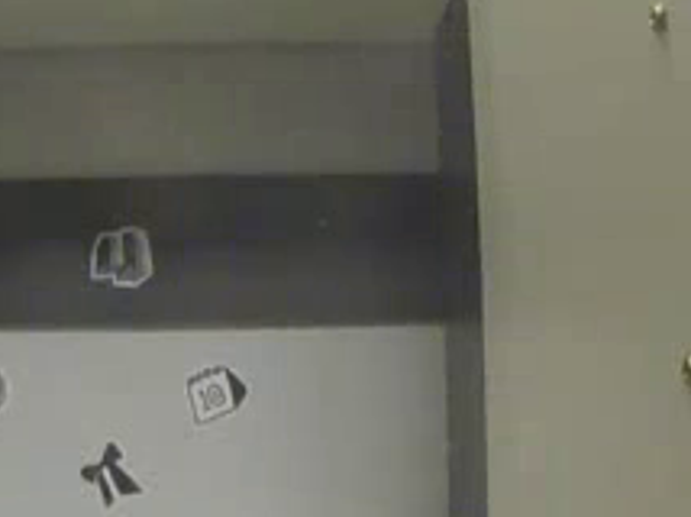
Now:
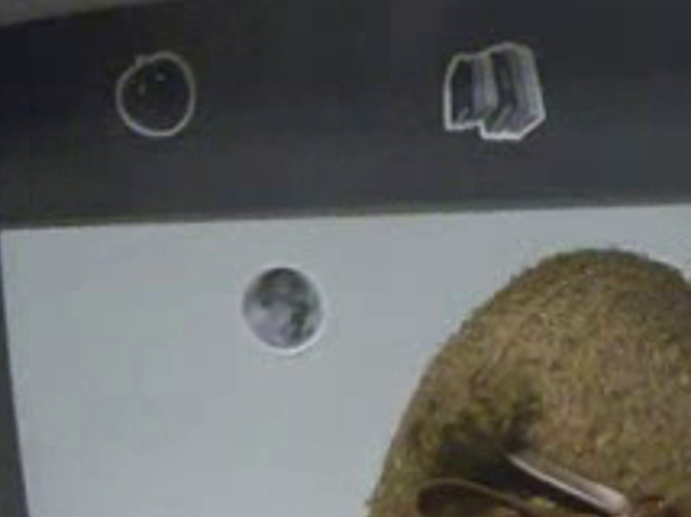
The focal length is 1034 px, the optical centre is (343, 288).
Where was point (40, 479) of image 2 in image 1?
out of view
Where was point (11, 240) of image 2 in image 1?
out of view
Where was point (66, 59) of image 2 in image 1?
out of view
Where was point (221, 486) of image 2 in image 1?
out of view
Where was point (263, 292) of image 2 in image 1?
out of view
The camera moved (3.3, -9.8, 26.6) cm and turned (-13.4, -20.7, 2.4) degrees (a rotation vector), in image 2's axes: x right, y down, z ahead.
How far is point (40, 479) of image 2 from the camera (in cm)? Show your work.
Match in image 1: out of view, so can't triangulate
Depth by eye ≈ 54.0 cm
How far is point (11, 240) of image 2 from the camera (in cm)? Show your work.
Match in image 1: out of view, so can't triangulate
Depth by eye ≈ 52.6 cm
